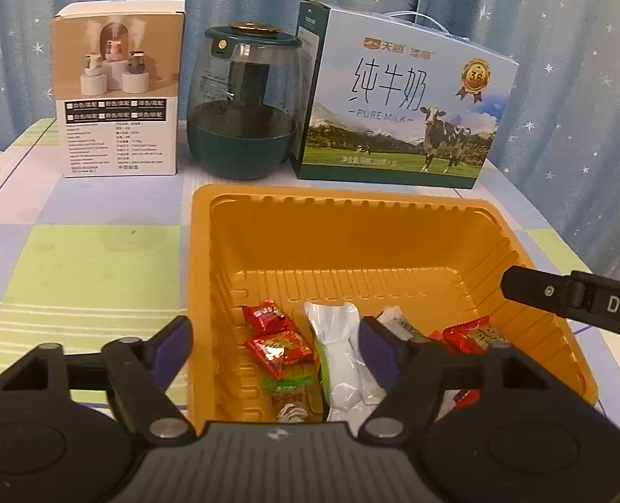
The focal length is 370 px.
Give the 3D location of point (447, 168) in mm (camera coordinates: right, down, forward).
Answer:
(191, -112, 474)

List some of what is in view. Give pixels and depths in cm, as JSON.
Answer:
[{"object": "dark green jar", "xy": [244, 105], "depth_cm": 35.1}, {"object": "orange tray", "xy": [349, 237], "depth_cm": 30.0}, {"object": "white box", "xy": [118, 89], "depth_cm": 30.3}, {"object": "white packet", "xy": [336, 355], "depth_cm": 22.9}, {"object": "checked cloth", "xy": [39, 257], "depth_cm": 25.6}, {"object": "milk carton", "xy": [404, 98], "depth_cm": 39.1}]

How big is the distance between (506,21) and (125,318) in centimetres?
73.2

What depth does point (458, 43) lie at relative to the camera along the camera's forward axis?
35.5 centimetres

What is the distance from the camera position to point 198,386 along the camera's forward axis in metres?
0.155

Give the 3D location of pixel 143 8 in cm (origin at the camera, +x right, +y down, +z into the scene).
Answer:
(-15.7, -23.6, 27.3)

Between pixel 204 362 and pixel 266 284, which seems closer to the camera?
pixel 204 362

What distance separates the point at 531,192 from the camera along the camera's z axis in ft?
2.424

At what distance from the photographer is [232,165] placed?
0.381m

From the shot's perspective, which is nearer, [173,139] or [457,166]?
[173,139]

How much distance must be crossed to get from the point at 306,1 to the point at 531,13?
469mm

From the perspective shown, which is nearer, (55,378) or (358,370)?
(55,378)

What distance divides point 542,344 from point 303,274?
0.210 m

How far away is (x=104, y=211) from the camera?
12.48 inches

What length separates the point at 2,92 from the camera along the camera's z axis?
0.643m

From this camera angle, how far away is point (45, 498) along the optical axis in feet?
0.114

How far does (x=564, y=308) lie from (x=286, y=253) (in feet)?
0.680

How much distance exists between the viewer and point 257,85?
34.3 centimetres
